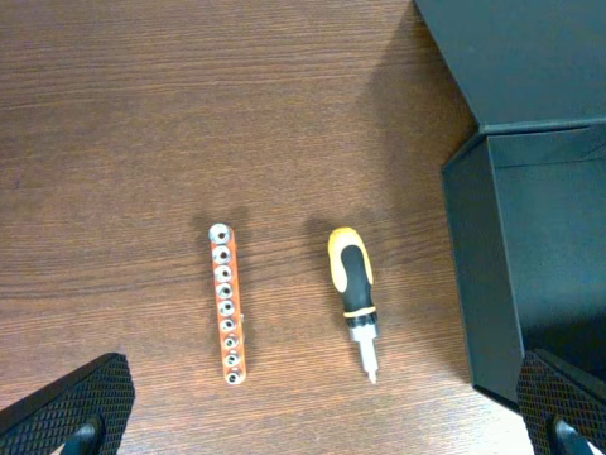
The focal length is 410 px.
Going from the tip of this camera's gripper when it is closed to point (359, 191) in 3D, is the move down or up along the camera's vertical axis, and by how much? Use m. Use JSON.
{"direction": "up", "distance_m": 0.064}

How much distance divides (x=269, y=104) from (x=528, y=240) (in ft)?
0.815

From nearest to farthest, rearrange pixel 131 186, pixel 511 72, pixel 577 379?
pixel 577 379
pixel 511 72
pixel 131 186

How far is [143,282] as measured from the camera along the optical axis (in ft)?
1.084

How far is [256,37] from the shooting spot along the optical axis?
0.366 meters

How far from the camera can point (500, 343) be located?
269mm

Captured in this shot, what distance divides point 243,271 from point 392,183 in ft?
0.468

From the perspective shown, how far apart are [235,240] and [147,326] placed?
0.310 feet

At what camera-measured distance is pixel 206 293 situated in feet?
1.078

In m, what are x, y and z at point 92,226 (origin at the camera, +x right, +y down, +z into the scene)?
(-0.168, 0.000, 0.338)

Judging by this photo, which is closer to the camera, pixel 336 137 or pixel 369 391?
pixel 369 391

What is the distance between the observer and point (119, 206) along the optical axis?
1.117 ft

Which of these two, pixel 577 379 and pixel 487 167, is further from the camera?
pixel 487 167

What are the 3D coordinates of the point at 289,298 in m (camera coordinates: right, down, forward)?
(-0.010, 0.057, 0.328)

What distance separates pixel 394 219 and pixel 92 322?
25.2 cm

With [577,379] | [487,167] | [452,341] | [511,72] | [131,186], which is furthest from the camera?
[131,186]

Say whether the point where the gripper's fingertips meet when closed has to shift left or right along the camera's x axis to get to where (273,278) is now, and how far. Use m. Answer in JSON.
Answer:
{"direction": "left", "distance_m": 0.028}

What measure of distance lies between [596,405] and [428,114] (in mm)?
321

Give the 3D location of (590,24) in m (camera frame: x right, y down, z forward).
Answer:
(0.246, -0.174, 0.333)

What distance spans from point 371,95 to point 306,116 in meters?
0.061

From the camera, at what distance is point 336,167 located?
346 millimetres

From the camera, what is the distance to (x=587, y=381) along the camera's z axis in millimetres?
72

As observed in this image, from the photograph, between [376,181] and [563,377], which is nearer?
[563,377]

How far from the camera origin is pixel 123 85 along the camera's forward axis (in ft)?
1.176

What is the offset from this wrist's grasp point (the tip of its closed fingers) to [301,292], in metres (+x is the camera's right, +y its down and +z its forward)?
(-0.006, 0.018, 0.233)

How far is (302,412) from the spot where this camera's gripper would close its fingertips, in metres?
0.244

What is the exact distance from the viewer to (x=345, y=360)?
0.320 meters
